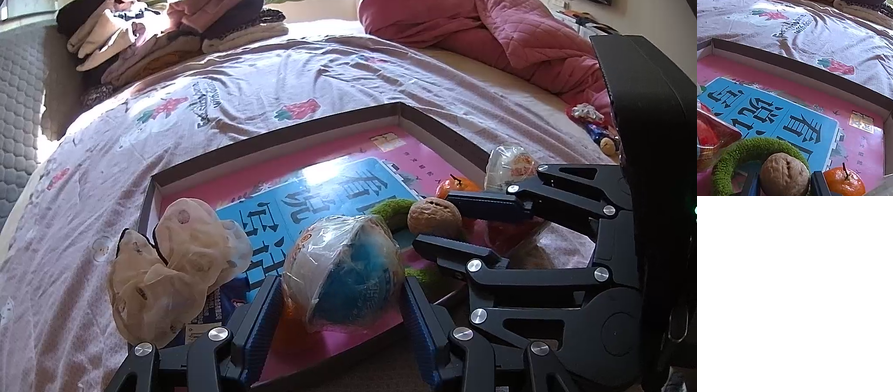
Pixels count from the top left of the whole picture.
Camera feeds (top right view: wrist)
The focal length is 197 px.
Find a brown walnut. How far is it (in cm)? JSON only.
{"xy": [785, 181], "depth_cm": 10.8}
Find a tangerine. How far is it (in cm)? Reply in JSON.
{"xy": [844, 183], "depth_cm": 12.5}
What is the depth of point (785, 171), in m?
0.111
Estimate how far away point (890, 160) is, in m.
0.185
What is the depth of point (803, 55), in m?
0.351
